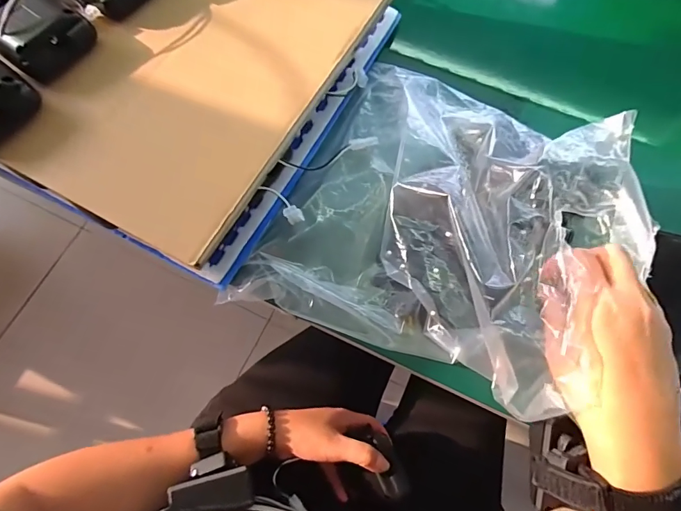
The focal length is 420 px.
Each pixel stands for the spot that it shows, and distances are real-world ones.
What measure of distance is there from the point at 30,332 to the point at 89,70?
113.9 cm

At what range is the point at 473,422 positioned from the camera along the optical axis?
0.552 m

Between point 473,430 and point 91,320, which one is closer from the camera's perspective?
point 473,430

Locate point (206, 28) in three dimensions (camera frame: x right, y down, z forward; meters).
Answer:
(-0.116, -0.196, 0.361)

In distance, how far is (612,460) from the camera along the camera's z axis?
0.248 m

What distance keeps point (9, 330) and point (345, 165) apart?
121.5cm

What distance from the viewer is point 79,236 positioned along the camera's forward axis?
47.09 inches

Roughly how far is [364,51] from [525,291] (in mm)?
295

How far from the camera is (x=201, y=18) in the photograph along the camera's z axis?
0.367 m

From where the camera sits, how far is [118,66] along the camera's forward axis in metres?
0.381

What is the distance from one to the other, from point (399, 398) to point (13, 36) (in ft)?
1.893

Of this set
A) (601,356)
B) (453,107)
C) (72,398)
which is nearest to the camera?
(601,356)

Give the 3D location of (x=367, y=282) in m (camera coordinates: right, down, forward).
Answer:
(0.022, 0.022, 0.354)

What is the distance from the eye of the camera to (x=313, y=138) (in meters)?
0.396

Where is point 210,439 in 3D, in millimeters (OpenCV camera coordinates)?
(-123, 174, 399)

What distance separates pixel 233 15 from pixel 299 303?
0.260m

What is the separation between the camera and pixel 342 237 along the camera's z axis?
0.350 metres

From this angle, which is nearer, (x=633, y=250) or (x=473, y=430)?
(x=633, y=250)

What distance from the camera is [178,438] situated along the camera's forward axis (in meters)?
0.405

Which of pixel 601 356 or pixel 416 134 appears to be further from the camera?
pixel 416 134

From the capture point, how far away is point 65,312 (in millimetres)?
1294

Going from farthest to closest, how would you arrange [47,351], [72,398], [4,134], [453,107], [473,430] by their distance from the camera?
[72,398] → [47,351] → [473,430] → [453,107] → [4,134]

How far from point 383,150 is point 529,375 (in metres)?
0.216
